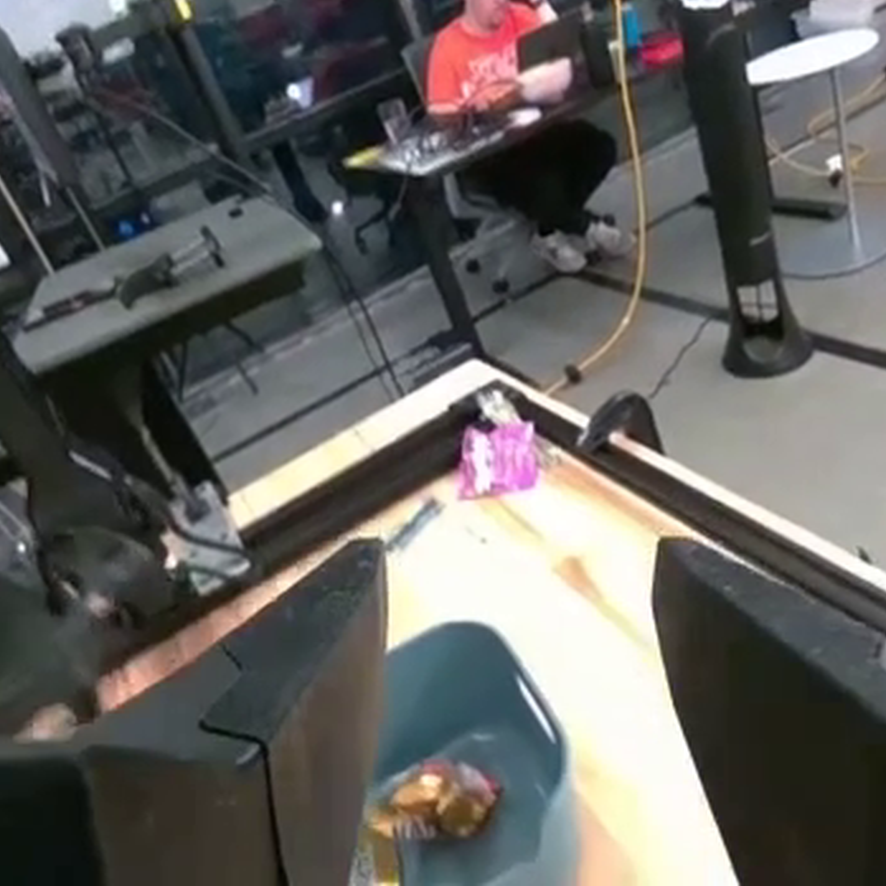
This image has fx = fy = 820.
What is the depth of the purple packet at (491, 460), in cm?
74.8
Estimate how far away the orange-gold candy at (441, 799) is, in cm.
47.6
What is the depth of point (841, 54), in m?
2.41
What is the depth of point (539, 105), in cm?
257.5
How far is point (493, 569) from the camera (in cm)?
63.4
